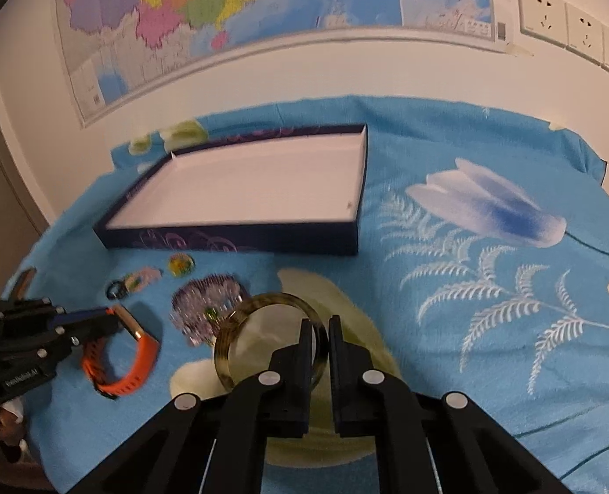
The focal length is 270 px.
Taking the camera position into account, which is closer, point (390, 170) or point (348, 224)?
point (348, 224)

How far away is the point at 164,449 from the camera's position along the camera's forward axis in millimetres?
42

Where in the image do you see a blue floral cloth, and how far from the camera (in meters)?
(492, 308), 0.133 meters

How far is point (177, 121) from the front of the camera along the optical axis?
0.45 meters

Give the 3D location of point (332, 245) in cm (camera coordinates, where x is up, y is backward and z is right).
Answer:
(0.1, -18.5, 1.9)

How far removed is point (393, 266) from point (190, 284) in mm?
143

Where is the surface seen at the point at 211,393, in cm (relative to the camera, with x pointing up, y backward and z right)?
(-8.4, -13.2, -5.5)

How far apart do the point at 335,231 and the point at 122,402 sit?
191mm

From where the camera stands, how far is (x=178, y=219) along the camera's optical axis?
10.57 inches

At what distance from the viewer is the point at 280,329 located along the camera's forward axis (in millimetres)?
134

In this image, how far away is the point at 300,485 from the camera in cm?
8.9

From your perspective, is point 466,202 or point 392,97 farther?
point 392,97

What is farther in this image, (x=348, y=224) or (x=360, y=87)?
(x=360, y=87)

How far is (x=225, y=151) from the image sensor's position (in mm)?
351

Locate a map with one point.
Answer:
[228, 14]

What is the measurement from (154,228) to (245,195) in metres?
0.10

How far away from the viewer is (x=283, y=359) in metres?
0.08

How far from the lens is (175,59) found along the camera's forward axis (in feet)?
1.18

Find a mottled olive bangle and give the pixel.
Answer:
(223, 351)

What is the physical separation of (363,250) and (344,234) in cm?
2.5
